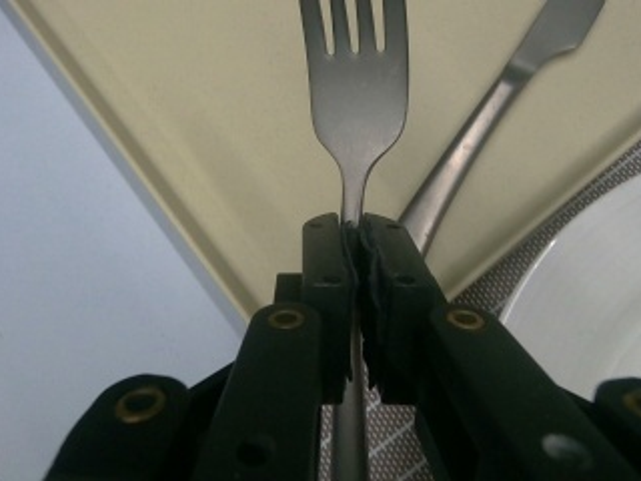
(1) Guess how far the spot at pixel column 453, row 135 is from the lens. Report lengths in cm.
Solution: 17.8 cm
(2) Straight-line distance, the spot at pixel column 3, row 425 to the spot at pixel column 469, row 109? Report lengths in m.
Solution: 0.227 m
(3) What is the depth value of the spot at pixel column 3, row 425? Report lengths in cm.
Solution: 17.0 cm
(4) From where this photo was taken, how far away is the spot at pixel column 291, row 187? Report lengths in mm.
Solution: 179 mm
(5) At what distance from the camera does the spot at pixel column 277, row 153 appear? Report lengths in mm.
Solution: 183 mm
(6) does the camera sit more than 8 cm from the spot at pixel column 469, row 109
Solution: yes
